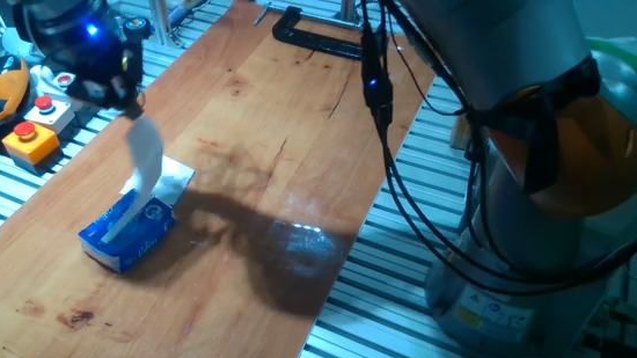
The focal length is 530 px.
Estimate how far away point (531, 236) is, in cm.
65.3
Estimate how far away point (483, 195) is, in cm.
69.4
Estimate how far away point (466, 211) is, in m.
0.72
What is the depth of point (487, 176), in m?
0.70
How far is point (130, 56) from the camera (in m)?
0.78
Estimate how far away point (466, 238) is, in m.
0.71
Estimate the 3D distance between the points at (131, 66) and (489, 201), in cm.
54.2
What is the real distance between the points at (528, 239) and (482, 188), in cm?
8.8
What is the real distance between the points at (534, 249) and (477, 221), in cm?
7.5
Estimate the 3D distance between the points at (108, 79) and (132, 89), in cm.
4.6
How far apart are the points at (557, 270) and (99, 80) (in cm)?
65.2
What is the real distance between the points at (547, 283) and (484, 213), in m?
0.11
